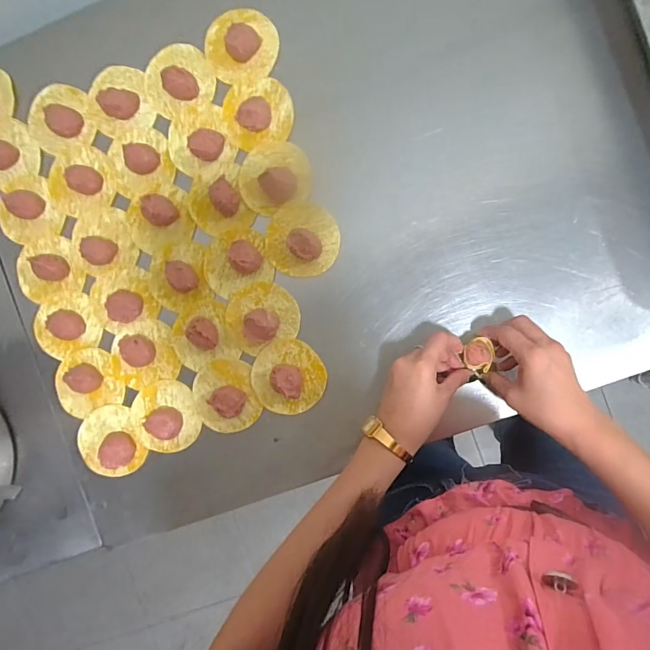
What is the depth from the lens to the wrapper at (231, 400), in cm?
48.5
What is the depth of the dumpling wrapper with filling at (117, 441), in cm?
48.8
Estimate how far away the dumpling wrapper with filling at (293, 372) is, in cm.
47.5
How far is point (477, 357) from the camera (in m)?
0.426
